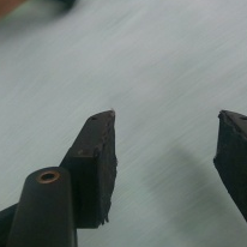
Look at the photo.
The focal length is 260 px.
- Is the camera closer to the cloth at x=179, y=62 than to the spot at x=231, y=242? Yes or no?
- no
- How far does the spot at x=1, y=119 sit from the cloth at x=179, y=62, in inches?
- around 4.5 in
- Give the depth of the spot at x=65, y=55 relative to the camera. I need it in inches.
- around 7.3 in
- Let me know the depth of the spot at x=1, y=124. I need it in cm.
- around 16.2 cm
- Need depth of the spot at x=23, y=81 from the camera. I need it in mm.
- around 179 mm
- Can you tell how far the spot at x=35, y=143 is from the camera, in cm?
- around 15.0 cm
